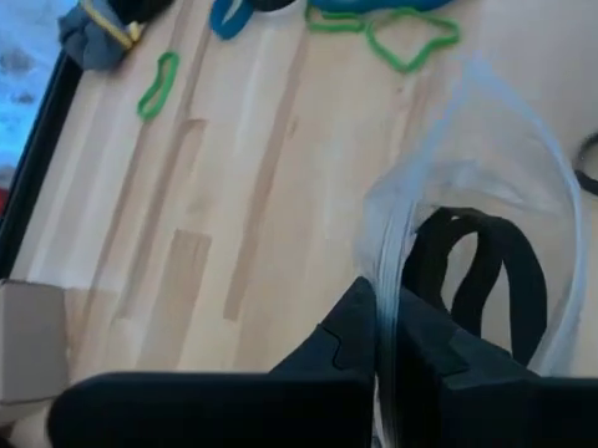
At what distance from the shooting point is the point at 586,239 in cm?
19.5

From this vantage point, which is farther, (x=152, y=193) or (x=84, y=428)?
(x=152, y=193)

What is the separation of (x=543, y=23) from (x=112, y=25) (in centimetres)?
39.9

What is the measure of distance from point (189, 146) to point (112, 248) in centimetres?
12.0

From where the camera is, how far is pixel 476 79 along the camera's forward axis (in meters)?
0.24

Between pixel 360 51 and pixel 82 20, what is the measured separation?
310mm

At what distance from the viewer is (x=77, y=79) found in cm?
49.1

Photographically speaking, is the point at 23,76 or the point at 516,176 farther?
the point at 23,76

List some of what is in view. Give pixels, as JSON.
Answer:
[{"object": "clear bag", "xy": [511, 187]}]

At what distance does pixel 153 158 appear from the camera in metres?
0.39

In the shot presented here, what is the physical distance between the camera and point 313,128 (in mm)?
302

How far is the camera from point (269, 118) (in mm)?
327

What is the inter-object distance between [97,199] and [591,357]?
16.60 inches

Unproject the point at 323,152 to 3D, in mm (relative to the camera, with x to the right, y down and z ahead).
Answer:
(18, -52, 292)

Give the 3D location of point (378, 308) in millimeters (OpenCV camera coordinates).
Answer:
(17, 18, 85)

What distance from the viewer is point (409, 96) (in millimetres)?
268

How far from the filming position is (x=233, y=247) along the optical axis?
31.1 cm

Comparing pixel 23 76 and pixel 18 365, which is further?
pixel 23 76
